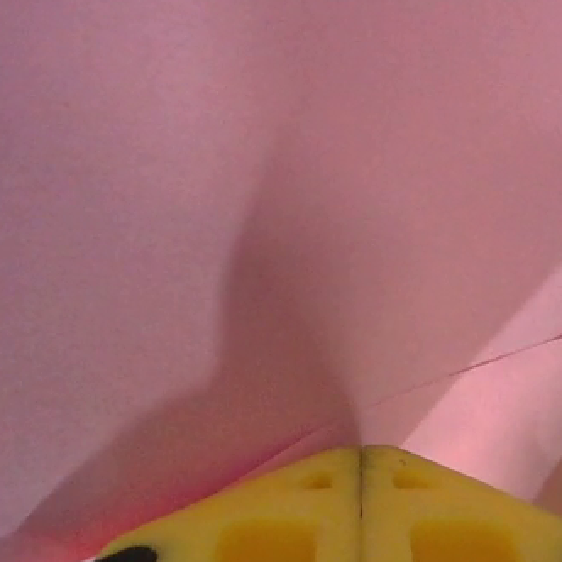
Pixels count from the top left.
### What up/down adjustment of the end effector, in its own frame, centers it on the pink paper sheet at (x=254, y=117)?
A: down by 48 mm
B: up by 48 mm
B

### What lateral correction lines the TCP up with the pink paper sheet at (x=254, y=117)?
Left by 12 mm

